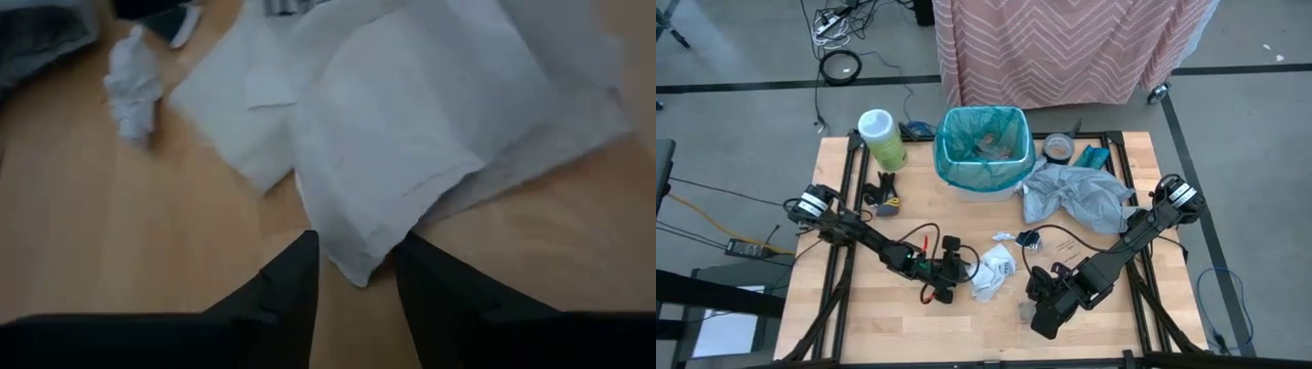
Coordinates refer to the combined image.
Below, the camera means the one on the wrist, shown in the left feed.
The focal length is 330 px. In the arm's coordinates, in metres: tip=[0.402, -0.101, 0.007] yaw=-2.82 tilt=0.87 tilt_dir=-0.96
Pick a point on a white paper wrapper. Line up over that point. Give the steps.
White paper wrapper: pixel (399, 154)
Where the gripper would land: (360, 245)
Offset right in the picture ≈ 0.016 m
Offset up in the picture ≈ 0.027 m
Picture right, in the arm's axes = (cos(yaw), sin(yaw)) = (cos(-2.82), sin(-2.82)) = (-0.949, -0.316)
Picture up, in the arm's axes = (-sin(yaw), cos(yaw)) = (0.316, -0.949)
Move = offset right · picture right + offset up · picture up = 0.016 · (-0.949, -0.316) + 0.027 · (0.316, -0.949) = (-0.007, -0.031) m
New position = tip + move = (0.402, -0.101) + (-0.007, -0.031) = (0.395, -0.132) m
Length of the move = √((-0.007)² + (-0.031)²) = 0.032 m
Lined up already (within 0.02 m)? 0.032 ≥ 0.02, so no
